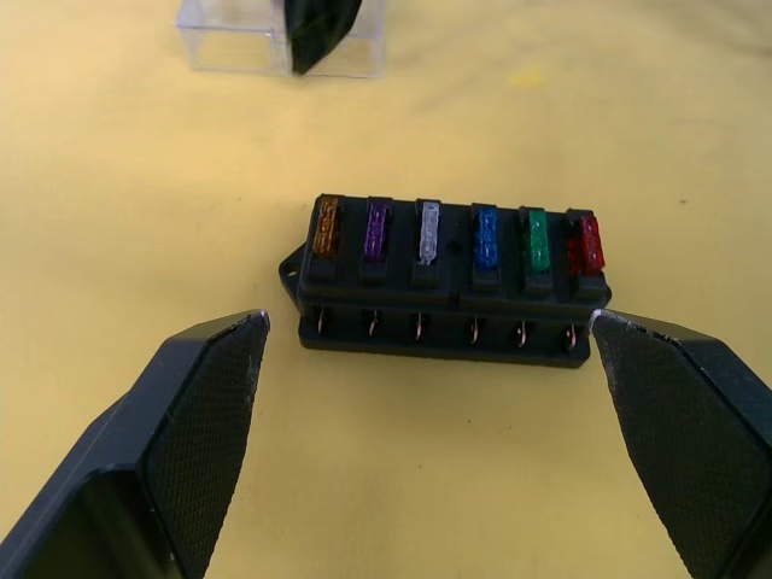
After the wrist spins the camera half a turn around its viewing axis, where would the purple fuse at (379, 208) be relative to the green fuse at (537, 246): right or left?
Right.
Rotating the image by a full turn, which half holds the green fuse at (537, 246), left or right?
Right.
